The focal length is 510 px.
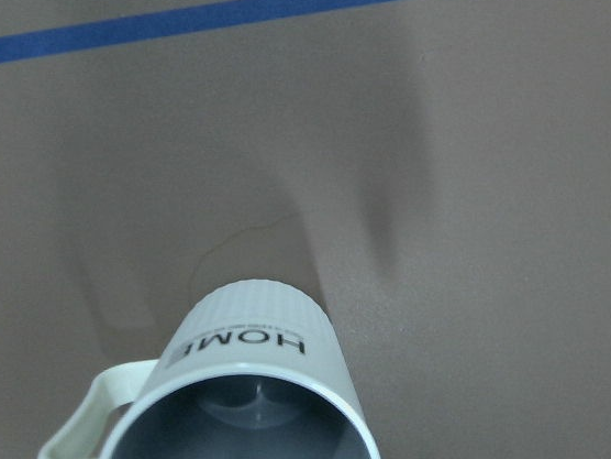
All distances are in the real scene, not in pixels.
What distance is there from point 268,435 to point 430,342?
88 mm

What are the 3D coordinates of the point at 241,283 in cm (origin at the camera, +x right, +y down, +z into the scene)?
(-2.9, 2.4, 23.0)

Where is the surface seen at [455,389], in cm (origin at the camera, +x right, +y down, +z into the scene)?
(7.5, 8.0, 25.1)

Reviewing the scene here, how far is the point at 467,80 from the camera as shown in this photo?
224 mm

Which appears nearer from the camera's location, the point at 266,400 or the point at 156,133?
the point at 156,133

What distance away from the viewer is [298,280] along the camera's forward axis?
23.8 cm

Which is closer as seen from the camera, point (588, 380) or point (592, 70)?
point (592, 70)

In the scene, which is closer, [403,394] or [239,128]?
[239,128]

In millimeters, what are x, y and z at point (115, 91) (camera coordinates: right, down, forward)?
(-81, -59, 219)

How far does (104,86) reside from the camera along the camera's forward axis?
21.9 cm

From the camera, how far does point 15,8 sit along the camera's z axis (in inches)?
8.34

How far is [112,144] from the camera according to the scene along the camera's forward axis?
223mm

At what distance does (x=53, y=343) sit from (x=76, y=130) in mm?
99

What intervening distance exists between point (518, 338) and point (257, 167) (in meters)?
0.151

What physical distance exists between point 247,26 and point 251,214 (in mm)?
80

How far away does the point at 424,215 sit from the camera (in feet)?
0.769

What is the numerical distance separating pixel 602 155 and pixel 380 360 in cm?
14.2

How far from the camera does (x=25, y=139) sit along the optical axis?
0.222 meters

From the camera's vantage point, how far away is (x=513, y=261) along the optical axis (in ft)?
0.788

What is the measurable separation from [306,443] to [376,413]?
0.150 ft

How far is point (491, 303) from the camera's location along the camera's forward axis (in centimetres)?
24.4
